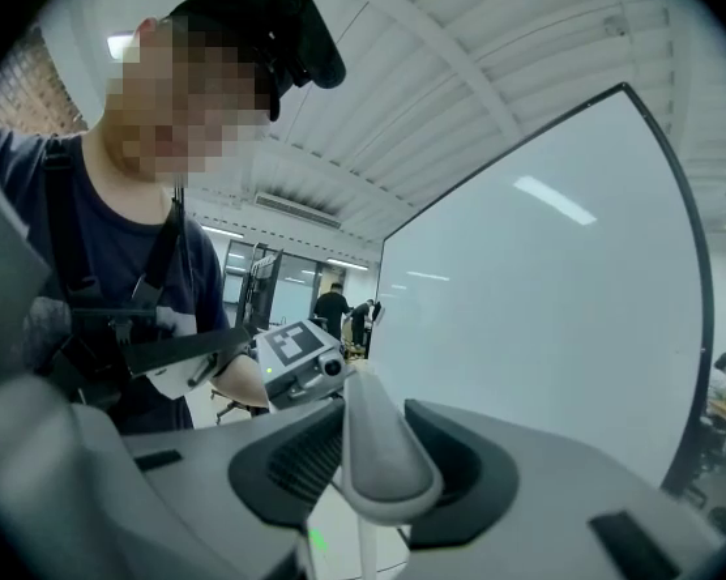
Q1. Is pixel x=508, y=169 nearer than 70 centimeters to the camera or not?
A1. yes

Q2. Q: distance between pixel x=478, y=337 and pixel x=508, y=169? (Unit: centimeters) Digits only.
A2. 44.2

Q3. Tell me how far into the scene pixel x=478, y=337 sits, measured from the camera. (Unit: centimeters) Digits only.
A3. 42.7

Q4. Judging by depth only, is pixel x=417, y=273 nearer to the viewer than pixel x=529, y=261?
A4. no

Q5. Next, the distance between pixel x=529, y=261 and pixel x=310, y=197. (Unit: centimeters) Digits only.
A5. 326.6

